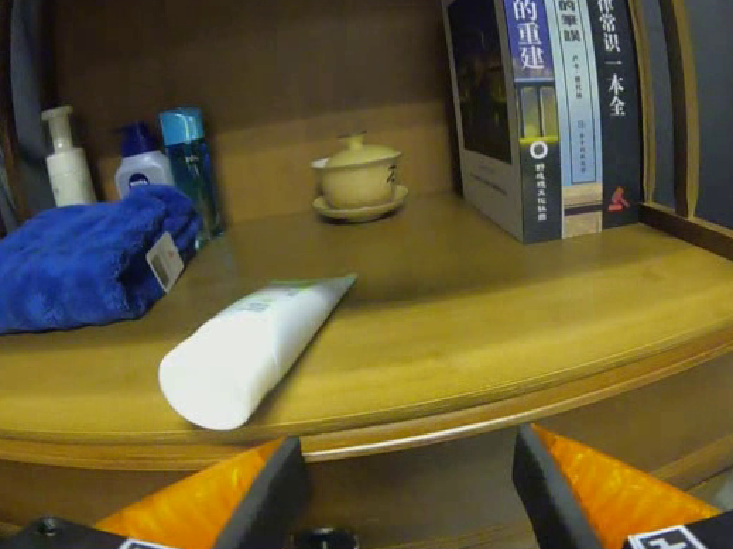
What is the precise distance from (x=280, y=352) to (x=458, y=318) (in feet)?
0.32

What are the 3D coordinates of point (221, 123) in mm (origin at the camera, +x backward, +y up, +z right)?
(-469, 189, -164)

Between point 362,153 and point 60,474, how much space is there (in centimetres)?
37.6

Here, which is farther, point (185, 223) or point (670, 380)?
point (185, 223)

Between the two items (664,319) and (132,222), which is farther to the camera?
(132,222)

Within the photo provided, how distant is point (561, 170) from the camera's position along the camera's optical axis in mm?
301

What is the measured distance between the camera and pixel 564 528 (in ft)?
0.27

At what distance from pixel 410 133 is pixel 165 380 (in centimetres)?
42.5

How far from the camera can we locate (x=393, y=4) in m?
0.43

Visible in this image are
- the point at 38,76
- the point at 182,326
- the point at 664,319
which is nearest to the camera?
the point at 664,319

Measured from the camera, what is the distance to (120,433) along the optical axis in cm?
17.5

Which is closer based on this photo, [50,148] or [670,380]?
[670,380]

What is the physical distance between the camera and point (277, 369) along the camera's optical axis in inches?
7.18

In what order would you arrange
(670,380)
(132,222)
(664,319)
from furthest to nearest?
1. (132,222)
2. (664,319)
3. (670,380)

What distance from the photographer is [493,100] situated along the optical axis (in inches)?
12.64

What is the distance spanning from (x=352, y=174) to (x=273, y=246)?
0.10 metres

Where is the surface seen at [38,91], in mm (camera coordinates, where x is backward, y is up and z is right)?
(-380, 228, -374)

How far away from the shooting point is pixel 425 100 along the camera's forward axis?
0.48m

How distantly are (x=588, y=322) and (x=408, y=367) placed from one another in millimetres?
93

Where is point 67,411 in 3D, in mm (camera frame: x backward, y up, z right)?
(-191, -81, -155)

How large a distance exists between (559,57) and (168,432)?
34.2cm

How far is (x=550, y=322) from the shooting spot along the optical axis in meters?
0.22

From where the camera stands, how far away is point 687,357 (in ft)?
0.56
